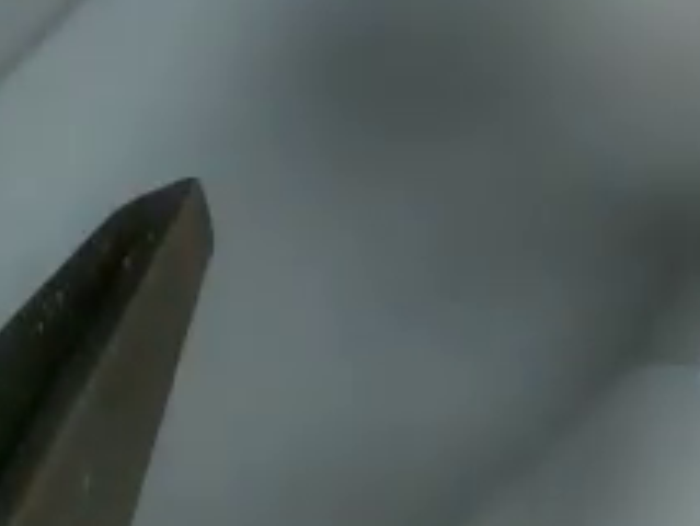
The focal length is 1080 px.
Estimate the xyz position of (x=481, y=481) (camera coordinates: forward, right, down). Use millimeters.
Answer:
(194, 24, 40)

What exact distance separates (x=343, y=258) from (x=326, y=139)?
0.086 feet

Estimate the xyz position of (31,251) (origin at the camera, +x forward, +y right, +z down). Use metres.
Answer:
(0.246, -0.066, -0.002)

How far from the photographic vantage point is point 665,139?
19.9 cm

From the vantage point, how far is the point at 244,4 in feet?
0.800

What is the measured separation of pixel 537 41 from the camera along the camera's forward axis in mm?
215

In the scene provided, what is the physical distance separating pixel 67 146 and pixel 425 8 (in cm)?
8.4

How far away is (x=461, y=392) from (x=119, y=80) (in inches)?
4.24

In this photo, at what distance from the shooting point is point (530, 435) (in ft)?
0.631

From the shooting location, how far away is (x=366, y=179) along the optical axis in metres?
0.220

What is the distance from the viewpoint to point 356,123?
225mm

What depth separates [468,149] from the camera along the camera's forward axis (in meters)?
0.213

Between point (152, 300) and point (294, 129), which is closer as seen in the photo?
point (152, 300)

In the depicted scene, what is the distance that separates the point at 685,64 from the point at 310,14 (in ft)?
0.268

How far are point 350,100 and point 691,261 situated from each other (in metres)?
0.079

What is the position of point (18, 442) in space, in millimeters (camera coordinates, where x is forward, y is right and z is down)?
(94, -27, 15)

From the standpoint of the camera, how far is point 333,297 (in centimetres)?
21.5

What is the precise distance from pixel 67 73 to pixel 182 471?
0.315ft

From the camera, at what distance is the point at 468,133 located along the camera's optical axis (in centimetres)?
21.5

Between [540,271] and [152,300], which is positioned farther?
[540,271]

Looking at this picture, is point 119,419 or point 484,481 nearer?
point 119,419
